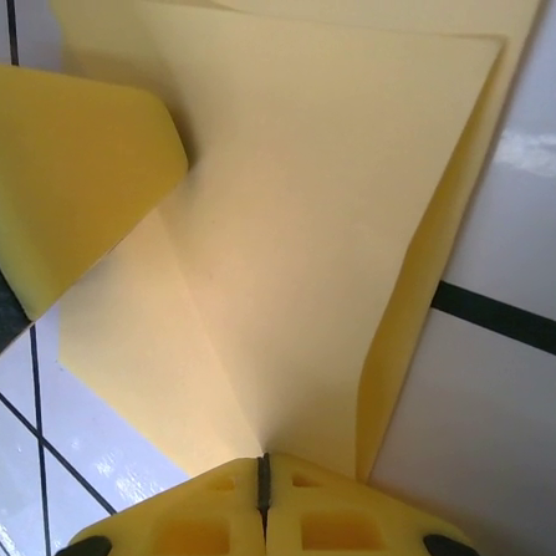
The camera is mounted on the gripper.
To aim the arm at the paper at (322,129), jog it 1 cm right and 6 cm up.
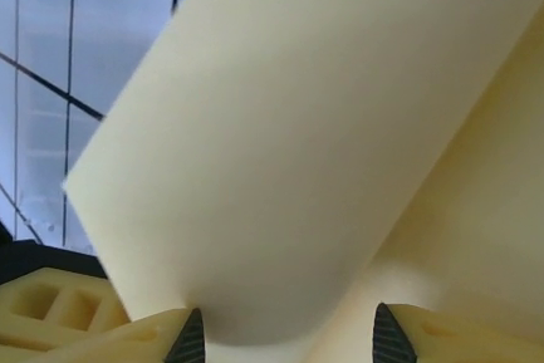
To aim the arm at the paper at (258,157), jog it 1 cm left and 3 cm up.
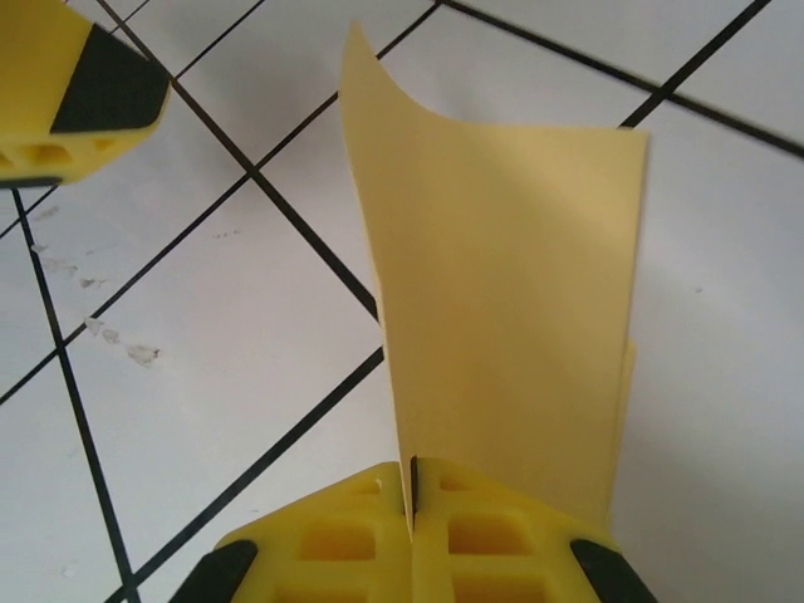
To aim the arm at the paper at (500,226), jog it 2 cm right and 3 cm up.
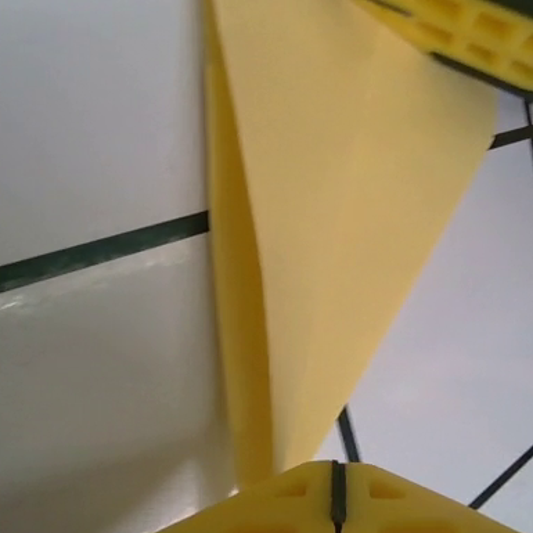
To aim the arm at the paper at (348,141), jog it 0 cm right and 5 cm up.
